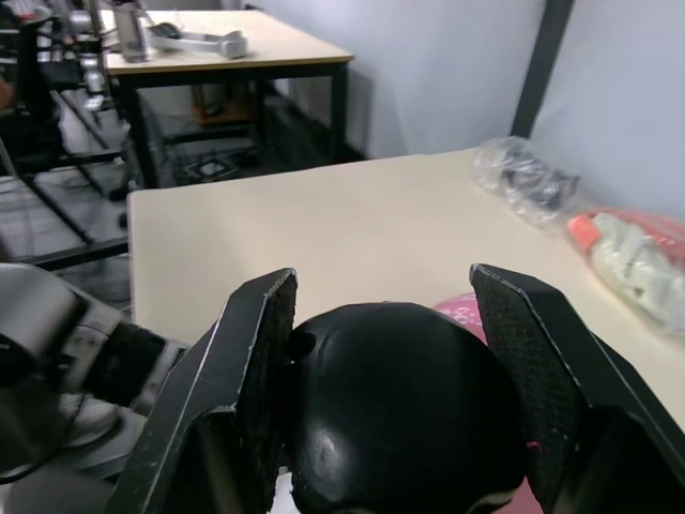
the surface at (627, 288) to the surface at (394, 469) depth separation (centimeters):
47.1
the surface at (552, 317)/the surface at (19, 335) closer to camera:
surface at (552, 317)
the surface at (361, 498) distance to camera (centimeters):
5.9
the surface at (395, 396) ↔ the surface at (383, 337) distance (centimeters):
1.2
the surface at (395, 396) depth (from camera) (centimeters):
6.8
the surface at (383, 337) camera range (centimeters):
7.6
